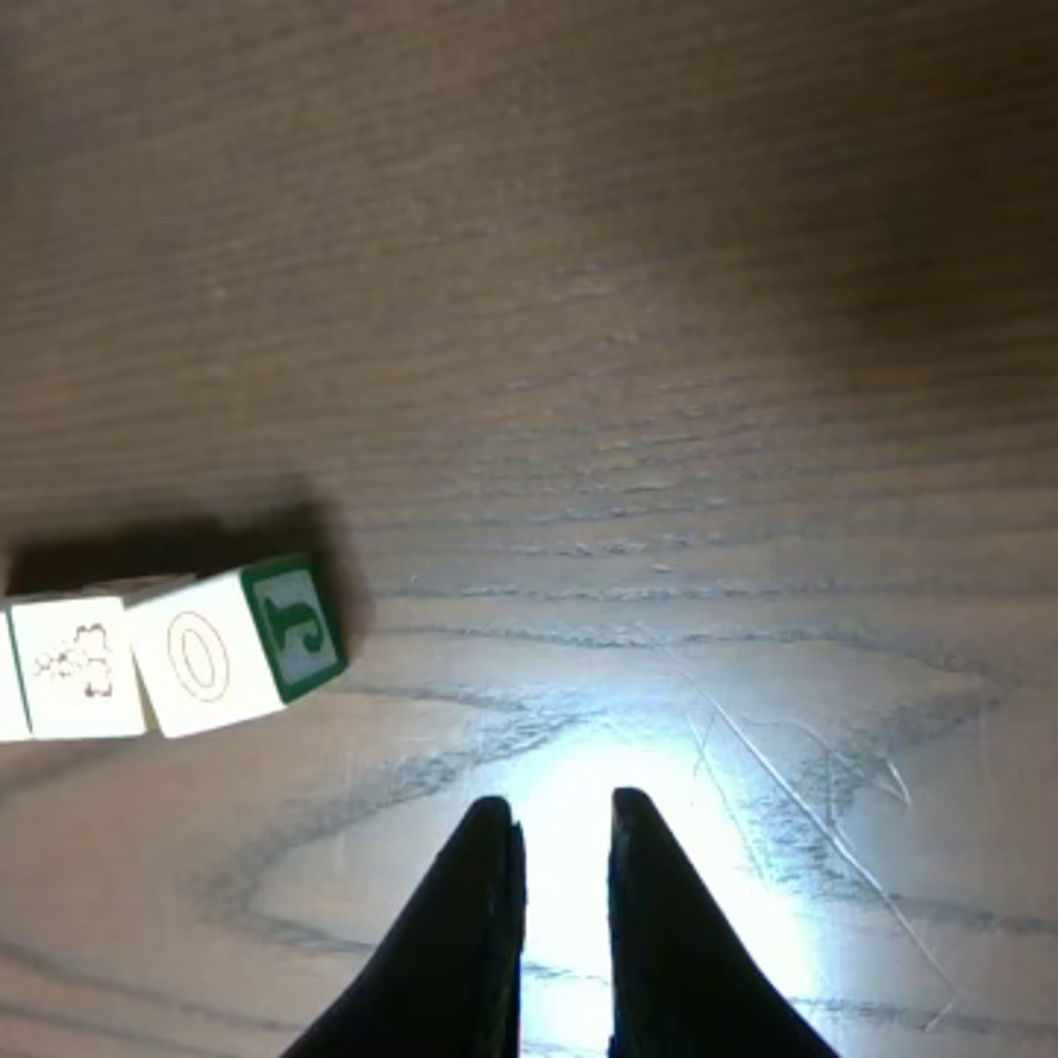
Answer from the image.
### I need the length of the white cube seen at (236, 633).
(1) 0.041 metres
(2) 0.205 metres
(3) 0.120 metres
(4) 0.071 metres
(1) 0.041 metres

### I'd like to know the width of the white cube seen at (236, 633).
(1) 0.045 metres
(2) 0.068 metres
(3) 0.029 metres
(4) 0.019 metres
(3) 0.029 metres

